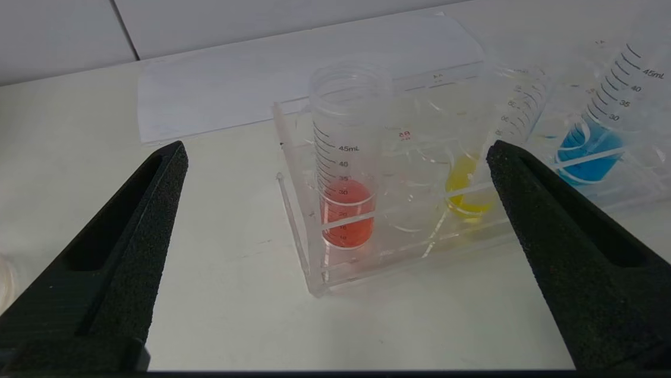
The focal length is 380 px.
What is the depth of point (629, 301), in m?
0.065
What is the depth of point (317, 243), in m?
0.234
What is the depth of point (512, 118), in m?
0.171
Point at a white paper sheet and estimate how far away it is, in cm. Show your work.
Pixel: (210, 89)
Opposite edges: (138, 103), (470, 37)
Size in pixels = √((470 - 138)² + (103 - 37)²) = 338 px
Real size ≈ 30.7 cm
Distance from the camera = focal length · real size / size in pixels = 380 · 30.7 / 338 = 34.5 cm
